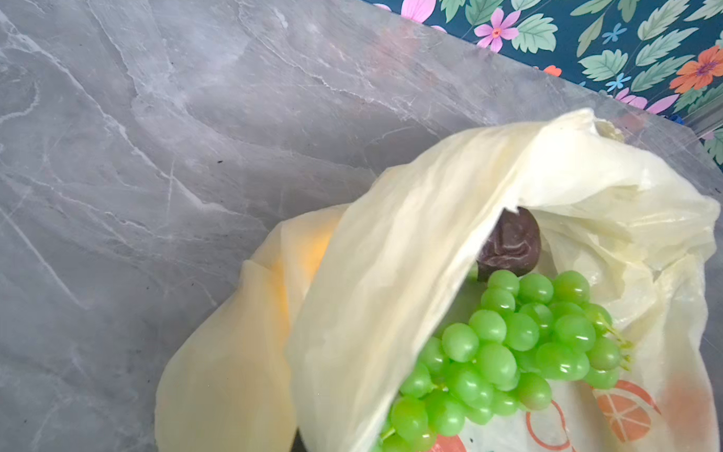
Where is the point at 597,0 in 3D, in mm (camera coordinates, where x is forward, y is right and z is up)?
(472, 299, 272)

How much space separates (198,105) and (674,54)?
0.688m

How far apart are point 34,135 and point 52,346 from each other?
0.366ft

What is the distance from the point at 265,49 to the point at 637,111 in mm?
604

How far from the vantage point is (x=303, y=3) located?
34.1 cm

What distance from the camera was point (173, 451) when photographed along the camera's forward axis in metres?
0.143

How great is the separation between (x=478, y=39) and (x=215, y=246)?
1.518ft

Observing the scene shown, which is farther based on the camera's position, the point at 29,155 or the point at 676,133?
the point at 676,133

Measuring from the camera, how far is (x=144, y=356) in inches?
6.21

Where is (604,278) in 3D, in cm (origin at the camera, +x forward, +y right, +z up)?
(22.4, 14.4, -2.9)

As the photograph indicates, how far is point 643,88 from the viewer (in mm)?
613

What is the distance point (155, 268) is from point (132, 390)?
0.055 metres

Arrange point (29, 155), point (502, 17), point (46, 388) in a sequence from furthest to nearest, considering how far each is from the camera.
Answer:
point (502, 17), point (29, 155), point (46, 388)

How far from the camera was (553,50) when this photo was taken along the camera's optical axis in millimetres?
526

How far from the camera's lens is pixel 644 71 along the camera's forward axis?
0.585 meters

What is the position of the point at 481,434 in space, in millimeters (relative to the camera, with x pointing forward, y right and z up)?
(218, 70, -116)

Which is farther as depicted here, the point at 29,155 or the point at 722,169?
the point at 722,169

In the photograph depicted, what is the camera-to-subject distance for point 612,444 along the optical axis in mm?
235

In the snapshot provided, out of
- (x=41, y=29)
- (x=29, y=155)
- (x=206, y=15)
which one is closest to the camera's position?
(x=29, y=155)

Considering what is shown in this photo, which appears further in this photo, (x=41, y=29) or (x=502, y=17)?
(x=502, y=17)

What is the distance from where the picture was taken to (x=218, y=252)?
0.637 feet

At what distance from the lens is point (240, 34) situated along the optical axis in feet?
0.928

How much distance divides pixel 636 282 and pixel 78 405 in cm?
29.7
